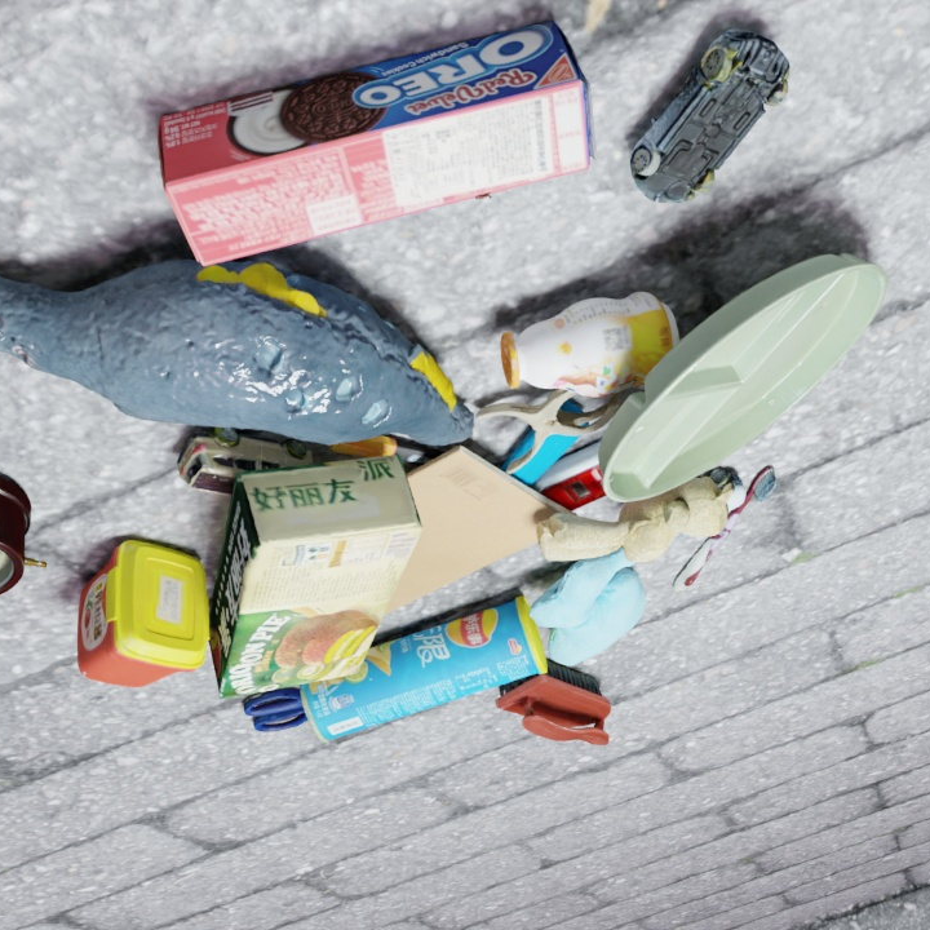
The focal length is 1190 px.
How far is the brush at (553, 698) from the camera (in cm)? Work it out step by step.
Edge pixels: (496, 700), (608, 735)
True size parallel to the image plane ≈ 11.9 cm
Apparent size = √((608 − 496)² + (735 − 700)²) = 117 px
Depth = focal length × true size ÷ apparent size = 1190 × 11.9 ÷ 117 = 121.0 cm
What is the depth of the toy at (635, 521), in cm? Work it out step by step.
Edge pixels: (539, 547), (730, 500)
True size parallel to the image plane ≈ 15.1 cm
Apparent size = √((730 − 539)² + (547 − 500)²) = 197 px
Depth = focal length × true size ÷ apparent size = 1190 × 15.1 ÷ 197 = 91.2 cm
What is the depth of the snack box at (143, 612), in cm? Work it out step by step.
Edge pixels: (140, 539), (140, 687)
True size parallel to the image plane ≈ 10.7 cm
Apparent size = 687 − 539 = 148 px
Depth = focal length × true size ÷ apparent size = 1190 × 10.7 ÷ 148 = 86.0 cm
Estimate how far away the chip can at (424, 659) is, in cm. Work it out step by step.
Edge pixels: (305, 714), (539, 632)
True size parallel to the image plane ≈ 22.0 cm
Apparent size = √((539 − 305)² + (714 − 632)²) = 248 px
Depth = focal length × true size ÷ apparent size = 1190 × 22.0 ÷ 248 = 105.6 cm
